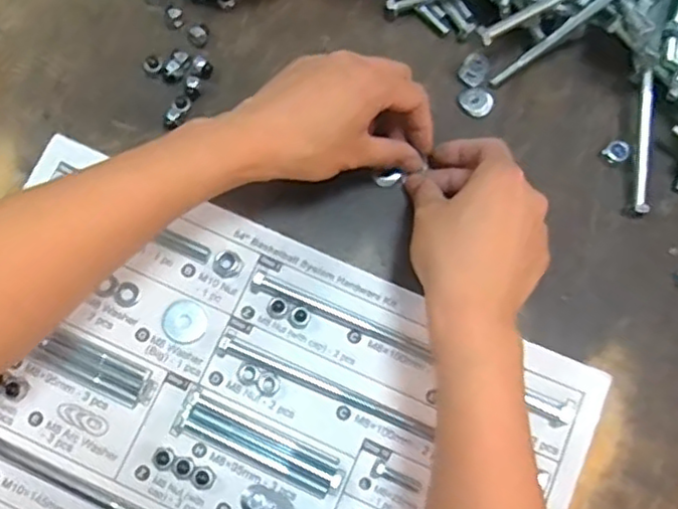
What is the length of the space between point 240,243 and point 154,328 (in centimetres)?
7.9

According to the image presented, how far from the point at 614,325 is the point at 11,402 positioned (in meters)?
0.390

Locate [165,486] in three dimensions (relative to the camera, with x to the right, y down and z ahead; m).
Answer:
(-0.106, 0.142, 0.401)

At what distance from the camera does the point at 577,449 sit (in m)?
0.417

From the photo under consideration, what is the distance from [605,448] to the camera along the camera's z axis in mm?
430

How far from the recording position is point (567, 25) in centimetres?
47.4

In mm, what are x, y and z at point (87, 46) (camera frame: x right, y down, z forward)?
(-184, -152, 486)

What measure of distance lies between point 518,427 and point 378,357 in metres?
0.109

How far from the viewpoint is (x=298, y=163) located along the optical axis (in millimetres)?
401

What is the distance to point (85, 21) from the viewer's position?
1.611 ft

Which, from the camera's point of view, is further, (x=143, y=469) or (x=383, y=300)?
(x=383, y=300)

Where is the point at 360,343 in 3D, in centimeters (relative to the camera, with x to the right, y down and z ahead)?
(1.4, 5.7, 43.5)

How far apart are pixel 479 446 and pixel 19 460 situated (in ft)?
0.898

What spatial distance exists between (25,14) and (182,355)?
0.281 m

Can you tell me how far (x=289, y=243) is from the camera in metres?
0.449

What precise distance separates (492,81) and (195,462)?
330 millimetres

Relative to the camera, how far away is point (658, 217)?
0.478 m

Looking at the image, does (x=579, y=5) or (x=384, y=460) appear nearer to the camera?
(x=384, y=460)

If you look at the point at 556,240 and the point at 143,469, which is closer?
the point at 143,469

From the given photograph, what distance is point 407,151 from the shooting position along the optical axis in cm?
44.6

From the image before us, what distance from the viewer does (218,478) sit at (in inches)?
15.93
